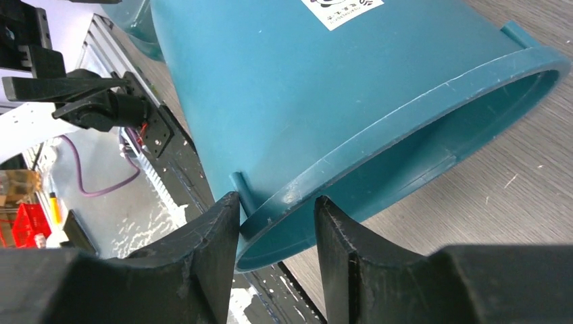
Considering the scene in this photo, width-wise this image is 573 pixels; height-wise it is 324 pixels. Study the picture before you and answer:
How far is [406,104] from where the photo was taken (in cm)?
10.7

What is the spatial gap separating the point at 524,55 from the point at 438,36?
0.032 m

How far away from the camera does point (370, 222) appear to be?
0.342 metres

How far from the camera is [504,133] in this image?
27.1 cm

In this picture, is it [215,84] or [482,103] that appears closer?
[215,84]

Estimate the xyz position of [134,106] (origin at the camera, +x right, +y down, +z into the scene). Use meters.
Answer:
(-0.272, -0.107, 0.531)

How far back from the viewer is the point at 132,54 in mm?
604

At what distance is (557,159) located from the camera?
0.826 feet

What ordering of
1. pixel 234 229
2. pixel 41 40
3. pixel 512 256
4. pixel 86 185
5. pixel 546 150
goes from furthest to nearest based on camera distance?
pixel 86 185
pixel 41 40
pixel 546 150
pixel 234 229
pixel 512 256

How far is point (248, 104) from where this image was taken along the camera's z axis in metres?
0.151

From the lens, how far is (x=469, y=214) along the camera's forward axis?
0.288m

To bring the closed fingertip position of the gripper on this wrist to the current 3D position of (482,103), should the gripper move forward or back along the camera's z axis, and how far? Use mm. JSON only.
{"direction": "forward", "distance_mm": 39}

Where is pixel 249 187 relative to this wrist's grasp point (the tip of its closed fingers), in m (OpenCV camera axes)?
(-0.014, -0.007, -0.003)

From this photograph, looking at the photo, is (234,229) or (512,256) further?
(234,229)

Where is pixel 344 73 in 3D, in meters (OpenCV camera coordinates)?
(0.027, -0.040, 0.128)

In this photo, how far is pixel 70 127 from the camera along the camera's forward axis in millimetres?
469

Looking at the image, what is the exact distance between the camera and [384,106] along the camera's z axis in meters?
0.117

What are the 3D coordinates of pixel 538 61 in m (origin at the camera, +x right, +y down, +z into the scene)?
(0.097, -0.039, 0.110)

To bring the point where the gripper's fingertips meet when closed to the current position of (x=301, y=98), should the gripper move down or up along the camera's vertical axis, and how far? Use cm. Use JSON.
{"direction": "up", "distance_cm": 4.9}

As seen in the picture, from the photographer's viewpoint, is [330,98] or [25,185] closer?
[330,98]

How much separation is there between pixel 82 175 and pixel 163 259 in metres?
0.819

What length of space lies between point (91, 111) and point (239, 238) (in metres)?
0.445

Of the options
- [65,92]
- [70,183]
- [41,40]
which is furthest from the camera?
[70,183]

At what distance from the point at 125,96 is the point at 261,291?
416mm

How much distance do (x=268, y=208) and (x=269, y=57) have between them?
0.077m

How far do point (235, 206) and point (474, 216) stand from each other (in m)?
0.266

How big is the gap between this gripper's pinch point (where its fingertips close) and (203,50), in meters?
0.104
